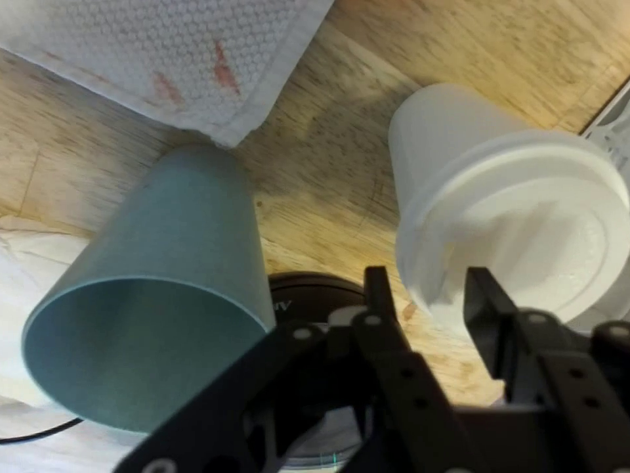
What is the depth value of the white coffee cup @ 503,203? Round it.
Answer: 15 cm
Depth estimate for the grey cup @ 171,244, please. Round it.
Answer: 17 cm
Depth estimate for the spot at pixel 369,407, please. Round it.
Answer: 11 cm
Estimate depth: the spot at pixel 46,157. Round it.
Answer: 27 cm
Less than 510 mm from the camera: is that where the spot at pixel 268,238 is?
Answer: yes
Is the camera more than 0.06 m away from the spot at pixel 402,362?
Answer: yes
